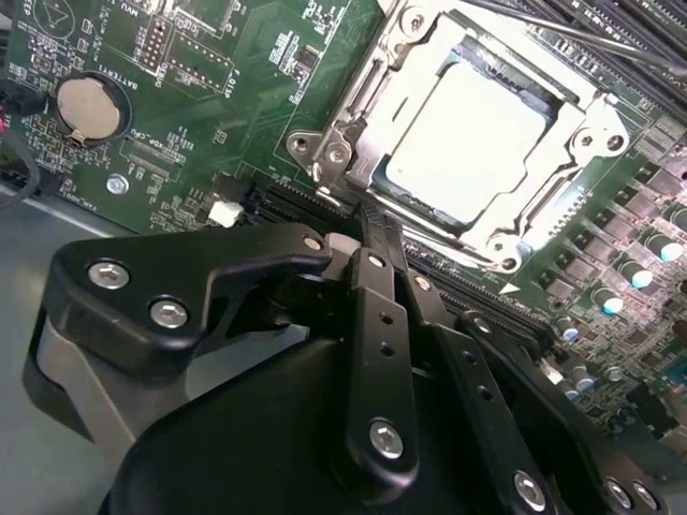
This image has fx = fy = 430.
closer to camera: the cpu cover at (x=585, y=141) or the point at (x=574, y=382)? The cpu cover at (x=585, y=141).
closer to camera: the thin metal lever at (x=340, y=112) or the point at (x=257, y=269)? The point at (x=257, y=269).
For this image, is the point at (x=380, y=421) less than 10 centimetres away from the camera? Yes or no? Yes.
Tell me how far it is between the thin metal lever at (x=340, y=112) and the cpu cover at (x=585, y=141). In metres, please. 0.084 metres.
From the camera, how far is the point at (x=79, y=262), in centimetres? 6.9 centimetres.
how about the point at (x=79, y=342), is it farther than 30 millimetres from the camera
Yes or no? Yes.
